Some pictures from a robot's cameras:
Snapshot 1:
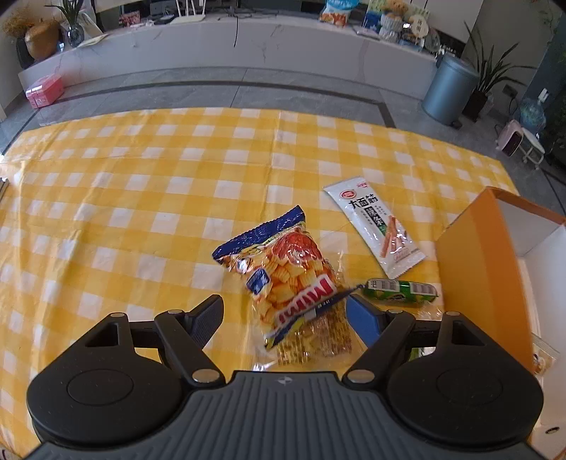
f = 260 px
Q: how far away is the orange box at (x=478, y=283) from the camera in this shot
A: about 20.4 centimeters
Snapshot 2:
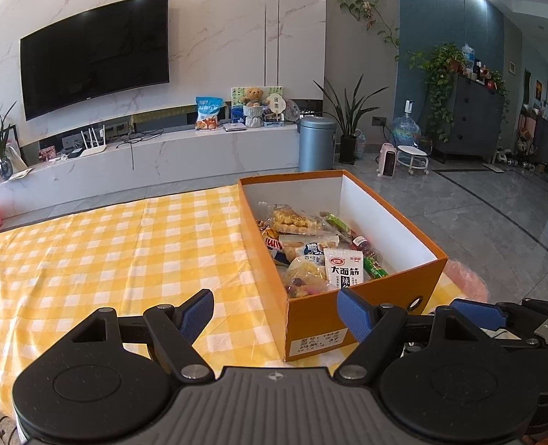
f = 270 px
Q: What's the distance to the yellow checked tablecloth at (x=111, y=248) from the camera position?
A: about 46.6 centimeters
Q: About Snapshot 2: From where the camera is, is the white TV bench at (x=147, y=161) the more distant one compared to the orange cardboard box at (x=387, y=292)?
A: yes
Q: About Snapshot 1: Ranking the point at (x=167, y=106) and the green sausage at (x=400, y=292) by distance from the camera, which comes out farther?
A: the point at (x=167, y=106)
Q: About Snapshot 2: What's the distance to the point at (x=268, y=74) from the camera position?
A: about 178.8 centimeters
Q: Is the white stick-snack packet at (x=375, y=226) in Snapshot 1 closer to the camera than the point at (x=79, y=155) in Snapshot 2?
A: yes
